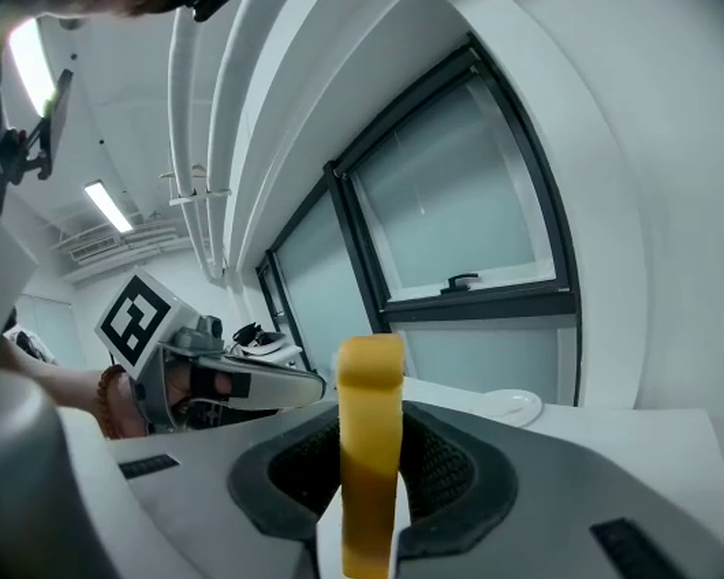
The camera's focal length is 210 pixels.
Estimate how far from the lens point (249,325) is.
The scene depth at point (249,325) is 158.8 centimetres.
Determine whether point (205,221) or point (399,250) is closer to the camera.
From the camera's viewpoint, the closer of point (205,221) and point (399,250) is point (399,250).
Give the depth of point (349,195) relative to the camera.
From the viewpoint of this photo, point (349,195) is 102.8 centimetres away.
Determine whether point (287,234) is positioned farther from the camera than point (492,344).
yes
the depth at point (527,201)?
In this image, the depth of point (527,201) is roughly 49.6 centimetres.
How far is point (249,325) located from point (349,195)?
As the crow flies, point (249,325) to point (349,195) is 128.7 centimetres.
